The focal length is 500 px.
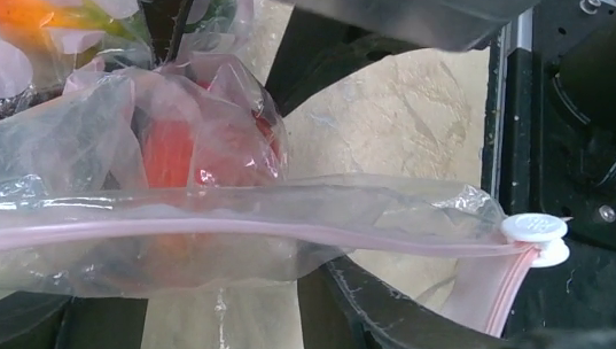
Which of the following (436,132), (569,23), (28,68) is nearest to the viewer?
(28,68)

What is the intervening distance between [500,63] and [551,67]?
0.098 feet

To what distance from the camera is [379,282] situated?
100 millimetres

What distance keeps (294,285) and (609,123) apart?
21.3 cm

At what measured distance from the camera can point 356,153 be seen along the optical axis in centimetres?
27.5

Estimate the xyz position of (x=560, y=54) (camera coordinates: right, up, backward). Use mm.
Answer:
(166, 80, -345)

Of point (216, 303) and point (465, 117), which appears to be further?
point (465, 117)

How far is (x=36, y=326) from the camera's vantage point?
0.227 ft

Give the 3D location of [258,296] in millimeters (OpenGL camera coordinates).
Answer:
(-23, -55, -226)

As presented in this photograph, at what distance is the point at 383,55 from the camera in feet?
0.541

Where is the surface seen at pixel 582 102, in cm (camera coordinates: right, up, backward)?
(16.1, 4.3, -31.2)

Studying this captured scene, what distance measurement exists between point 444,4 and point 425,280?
205mm

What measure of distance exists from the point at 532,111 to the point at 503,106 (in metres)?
0.017

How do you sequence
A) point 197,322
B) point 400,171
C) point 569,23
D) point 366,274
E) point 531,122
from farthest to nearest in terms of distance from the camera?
point 569,23
point 531,122
point 400,171
point 197,322
point 366,274

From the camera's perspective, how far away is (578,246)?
0.946 feet

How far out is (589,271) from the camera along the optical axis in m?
0.283

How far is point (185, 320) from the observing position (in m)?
0.211

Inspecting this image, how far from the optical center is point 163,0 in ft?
0.457

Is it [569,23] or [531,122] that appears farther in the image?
[569,23]

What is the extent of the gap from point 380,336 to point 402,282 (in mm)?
186

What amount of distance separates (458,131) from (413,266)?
0.093 metres

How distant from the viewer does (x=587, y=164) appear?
307 millimetres
